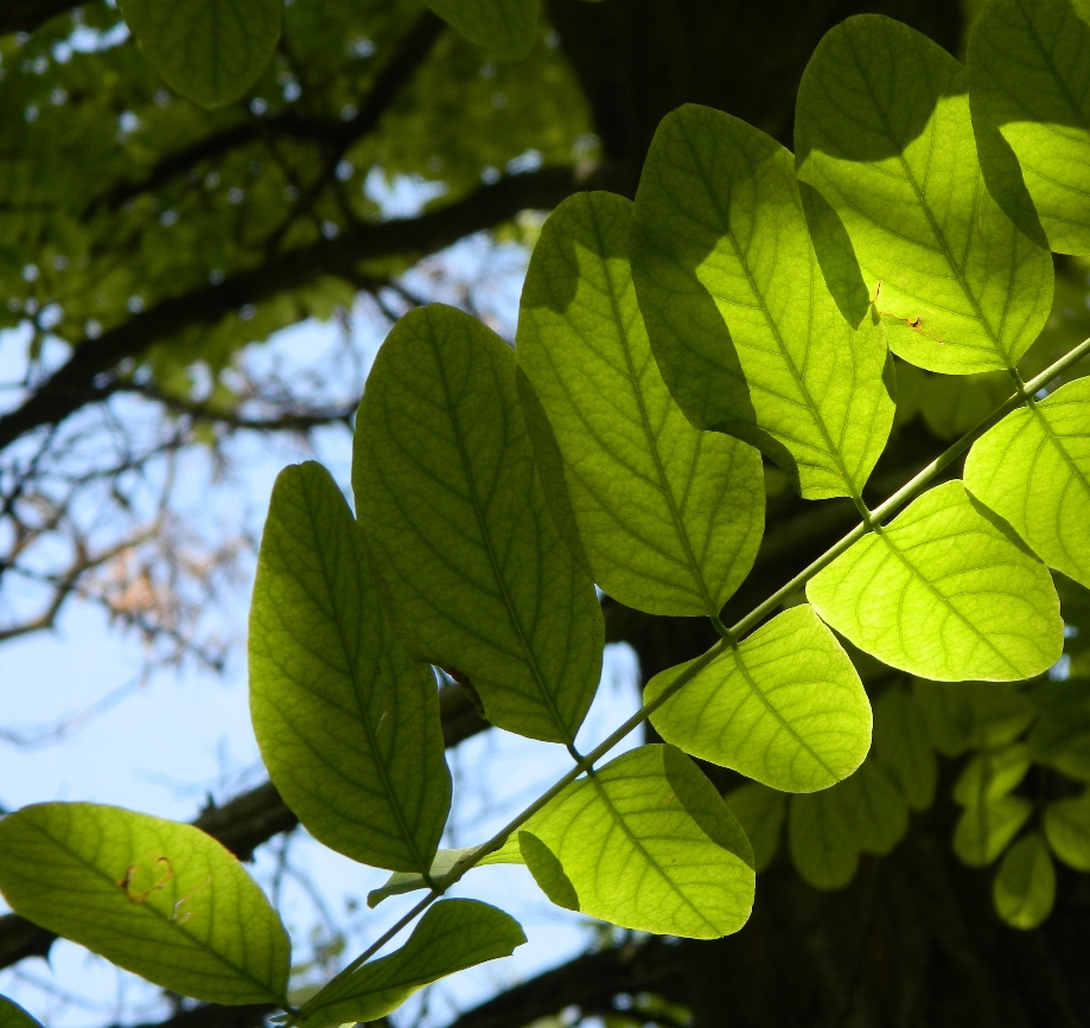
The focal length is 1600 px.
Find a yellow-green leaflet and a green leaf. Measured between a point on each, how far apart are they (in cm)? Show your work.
Yellow-green leaflet: pixel (626, 427), depth ≈ 15.2 cm
Green leaf: pixel (473, 525), depth ≈ 15.0 cm
Difference in the image plane ≈ 1.7 cm
Depth difference = 15.2 - 15.0 = 0.2 cm
Total distance = √(difference in the image plane² + depth difference²) = √(1.7² + 0.2²) = 1.7 cm
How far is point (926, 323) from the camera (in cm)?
15.9
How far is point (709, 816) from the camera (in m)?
0.153
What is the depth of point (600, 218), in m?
0.151
